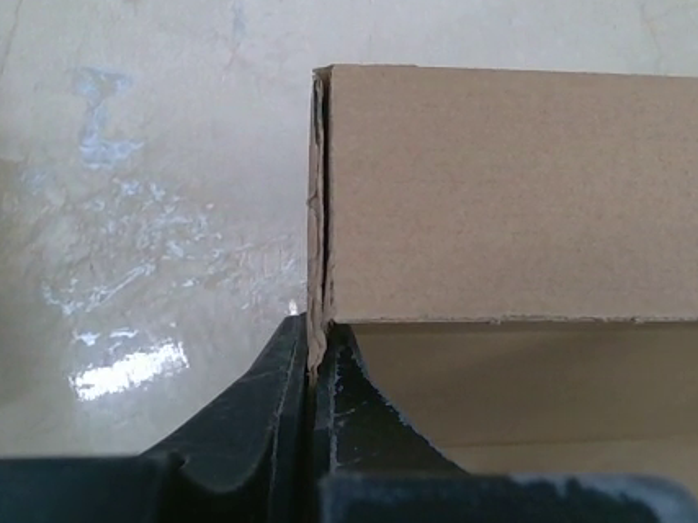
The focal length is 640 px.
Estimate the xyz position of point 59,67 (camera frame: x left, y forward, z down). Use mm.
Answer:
(153, 331, -102)

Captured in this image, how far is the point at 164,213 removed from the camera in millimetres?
323

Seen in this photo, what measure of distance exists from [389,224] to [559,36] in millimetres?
296

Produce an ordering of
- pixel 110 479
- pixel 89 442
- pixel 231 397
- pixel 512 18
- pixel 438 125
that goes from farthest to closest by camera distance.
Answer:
pixel 512 18, pixel 89 442, pixel 438 125, pixel 231 397, pixel 110 479

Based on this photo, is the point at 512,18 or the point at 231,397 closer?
the point at 231,397

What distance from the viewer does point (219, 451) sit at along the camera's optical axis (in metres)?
0.078

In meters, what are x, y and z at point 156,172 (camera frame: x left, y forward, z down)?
(0.099, 0.326, -0.046)

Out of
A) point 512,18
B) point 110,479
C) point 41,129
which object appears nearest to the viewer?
point 110,479

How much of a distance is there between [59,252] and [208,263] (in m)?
0.073

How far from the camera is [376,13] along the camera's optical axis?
1.153 ft

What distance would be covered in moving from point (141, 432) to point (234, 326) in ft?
0.214

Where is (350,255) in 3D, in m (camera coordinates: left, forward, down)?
(0.000, 0.112, -0.001)

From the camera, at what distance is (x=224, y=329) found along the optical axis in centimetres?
31.6

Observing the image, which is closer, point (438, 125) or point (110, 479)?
point (110, 479)

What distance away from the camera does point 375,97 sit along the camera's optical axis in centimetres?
12.6

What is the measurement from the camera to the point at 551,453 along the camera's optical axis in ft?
0.881

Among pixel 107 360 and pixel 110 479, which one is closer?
pixel 110 479

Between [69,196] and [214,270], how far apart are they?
0.083 meters

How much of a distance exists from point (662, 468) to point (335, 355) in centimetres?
22.0

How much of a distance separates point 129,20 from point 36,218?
11.7cm

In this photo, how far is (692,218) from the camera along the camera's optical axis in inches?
4.53

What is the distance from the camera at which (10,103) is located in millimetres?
326

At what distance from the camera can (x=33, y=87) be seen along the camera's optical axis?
0.328 metres
